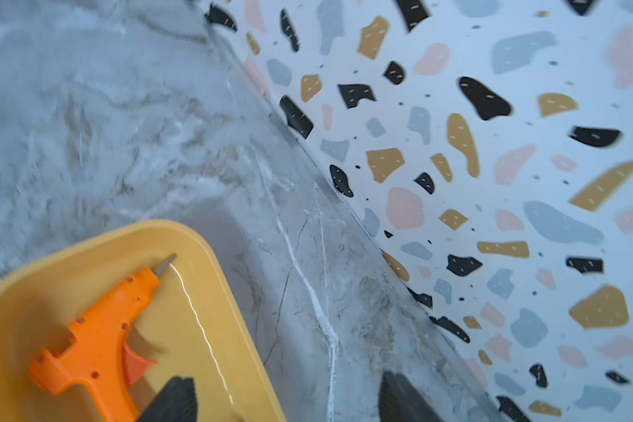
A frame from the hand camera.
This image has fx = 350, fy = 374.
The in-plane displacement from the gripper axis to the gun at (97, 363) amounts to 14.2 cm left and 12.9 cm down.
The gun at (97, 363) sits 22.3 cm from the gripper's fingertips.
